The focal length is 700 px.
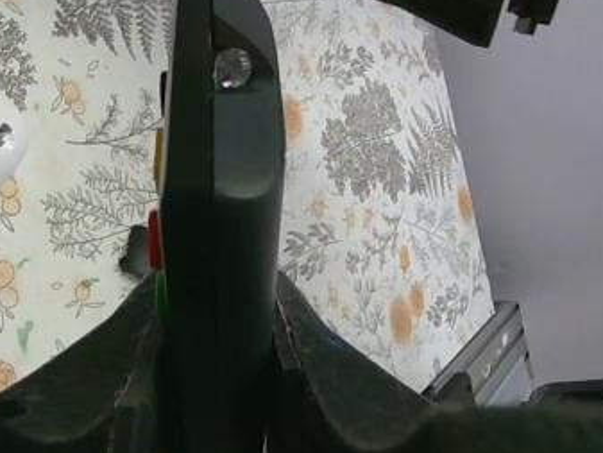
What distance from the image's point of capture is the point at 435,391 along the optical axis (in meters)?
0.620

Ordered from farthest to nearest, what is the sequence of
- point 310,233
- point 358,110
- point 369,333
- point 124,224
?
point 358,110 → point 369,333 → point 310,233 → point 124,224

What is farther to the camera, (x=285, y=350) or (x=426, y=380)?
(x=426, y=380)

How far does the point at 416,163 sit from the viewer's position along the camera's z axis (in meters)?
0.662

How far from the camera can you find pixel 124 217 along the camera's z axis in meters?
0.338

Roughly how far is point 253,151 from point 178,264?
0.58 inches

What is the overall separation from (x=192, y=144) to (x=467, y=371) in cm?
65.4

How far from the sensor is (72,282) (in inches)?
12.06

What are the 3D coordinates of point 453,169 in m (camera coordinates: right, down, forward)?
(0.155, -0.060, 0.740)

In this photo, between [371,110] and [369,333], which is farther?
[371,110]

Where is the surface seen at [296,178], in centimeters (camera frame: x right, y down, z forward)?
(-0.4, -3.3, 47.8)

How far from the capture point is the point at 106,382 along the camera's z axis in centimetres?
8.4

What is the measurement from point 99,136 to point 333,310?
9.03 inches

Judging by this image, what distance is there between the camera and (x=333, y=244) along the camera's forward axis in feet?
1.675

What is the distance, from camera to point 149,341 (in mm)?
98

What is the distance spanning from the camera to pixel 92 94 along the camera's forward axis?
1.083 feet

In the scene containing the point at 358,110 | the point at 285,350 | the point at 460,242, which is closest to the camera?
the point at 285,350

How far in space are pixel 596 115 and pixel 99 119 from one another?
22.74 inches

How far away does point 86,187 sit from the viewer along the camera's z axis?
319 millimetres

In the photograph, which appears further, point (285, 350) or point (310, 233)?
point (310, 233)

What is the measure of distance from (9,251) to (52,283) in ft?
0.083

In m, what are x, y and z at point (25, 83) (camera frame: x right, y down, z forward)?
(-0.121, -0.063, 0.297)

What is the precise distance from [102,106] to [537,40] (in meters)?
0.561
